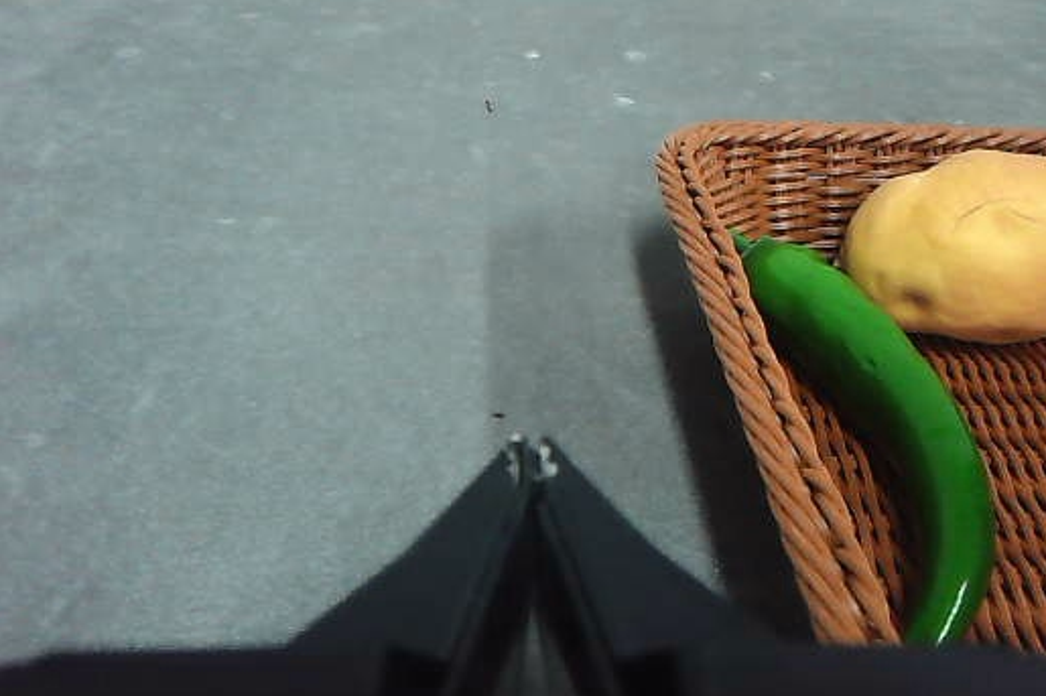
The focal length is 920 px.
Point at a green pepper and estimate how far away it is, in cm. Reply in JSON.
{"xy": [837, 337], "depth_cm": 28.5}
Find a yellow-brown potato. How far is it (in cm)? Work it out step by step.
Position in the image: (992, 246)
Endpoints: (986, 151), (986, 341)
Size in pixels = 341 - 151 = 190 px
True size ~ 6.4 cm
Distance from the camera = focal length * true size / size in pixels = 920 * 6.4 / 190 = 31.0 cm
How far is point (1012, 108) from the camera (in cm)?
53.7
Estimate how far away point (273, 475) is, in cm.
27.6
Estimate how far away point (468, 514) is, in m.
0.105
